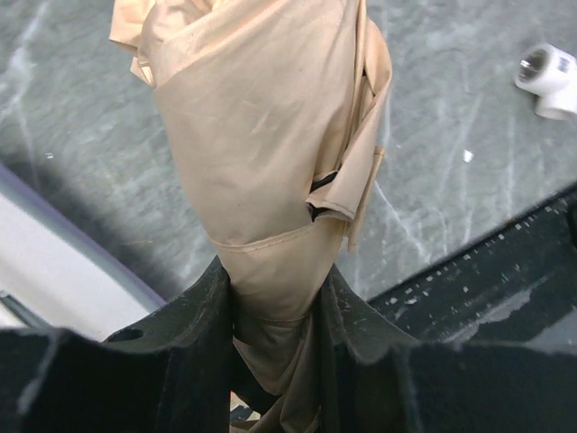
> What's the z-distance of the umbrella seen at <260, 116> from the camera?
0.082 m.
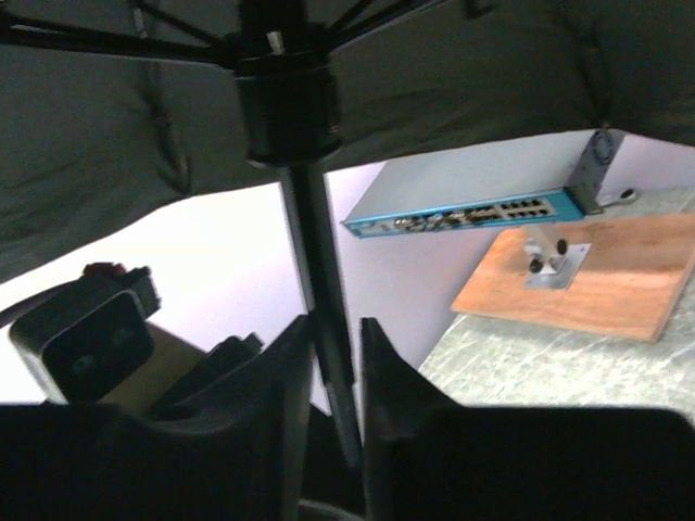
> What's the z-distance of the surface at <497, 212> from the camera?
0.535 m.
